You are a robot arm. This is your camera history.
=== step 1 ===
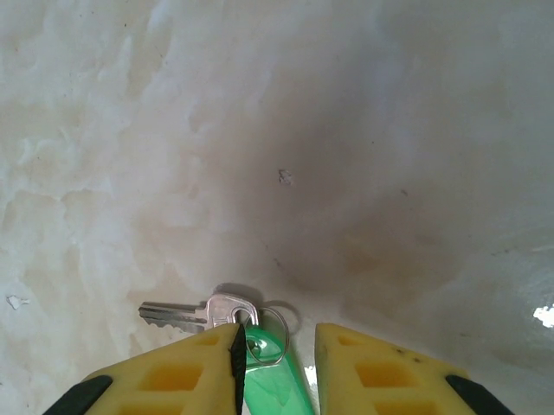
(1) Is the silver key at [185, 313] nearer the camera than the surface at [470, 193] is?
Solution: no
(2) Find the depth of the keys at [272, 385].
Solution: I'd say 110 mm.
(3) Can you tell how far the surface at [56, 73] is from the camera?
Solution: Roughly 134 mm.
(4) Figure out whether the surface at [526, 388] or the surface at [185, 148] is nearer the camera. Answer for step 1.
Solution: The surface at [526, 388] sits closer.
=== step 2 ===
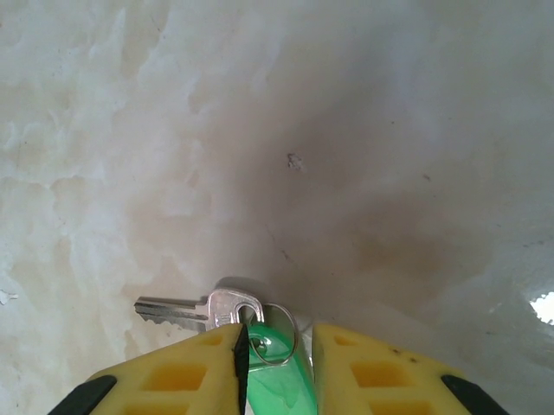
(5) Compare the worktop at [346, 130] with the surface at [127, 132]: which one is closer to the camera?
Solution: The worktop at [346, 130] is nearer.
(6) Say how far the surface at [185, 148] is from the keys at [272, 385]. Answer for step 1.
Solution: approx 83 mm
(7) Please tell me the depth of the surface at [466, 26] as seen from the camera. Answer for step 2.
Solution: Close to 75 mm.
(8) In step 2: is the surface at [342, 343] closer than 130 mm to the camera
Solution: yes
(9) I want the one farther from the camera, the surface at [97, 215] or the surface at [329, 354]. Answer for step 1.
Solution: The surface at [97, 215] sits farther back.
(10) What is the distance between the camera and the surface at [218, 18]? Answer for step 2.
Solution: Around 97 mm.
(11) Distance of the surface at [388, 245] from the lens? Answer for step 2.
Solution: Maybe 88 mm.
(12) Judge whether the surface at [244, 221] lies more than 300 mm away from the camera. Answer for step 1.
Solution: no
